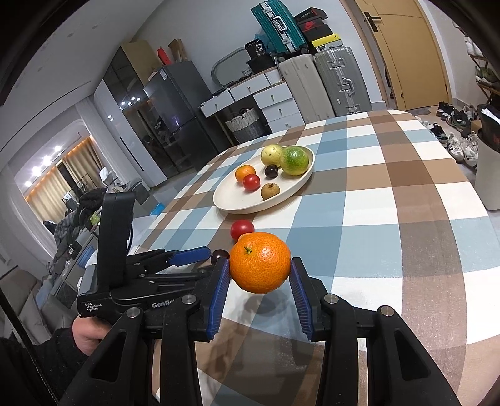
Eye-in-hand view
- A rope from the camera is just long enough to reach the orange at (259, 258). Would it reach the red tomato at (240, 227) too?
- No
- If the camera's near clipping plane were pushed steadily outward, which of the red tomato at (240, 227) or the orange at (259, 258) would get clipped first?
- The orange
